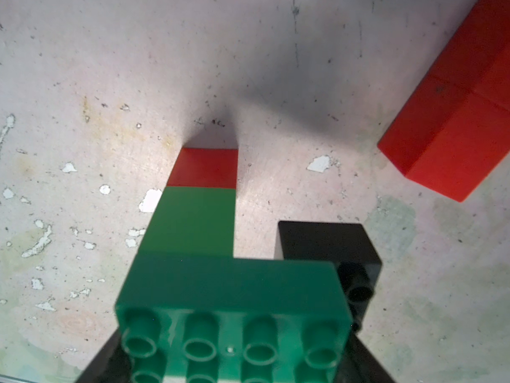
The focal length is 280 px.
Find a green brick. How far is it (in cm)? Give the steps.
Position in the image: (258, 319)
Endpoints: (117, 317), (348, 331)
Span in pixels = sqrt((348 - 117)**2 + (331 - 317)**2) = 231 px
Physical span ~ 6.0 cm
Distance = focal length * physical span / span in pixels = 280 * 6.0 / 231 = 7.3 cm
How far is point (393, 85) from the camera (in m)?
0.140
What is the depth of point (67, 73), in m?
0.146
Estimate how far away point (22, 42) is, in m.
0.140
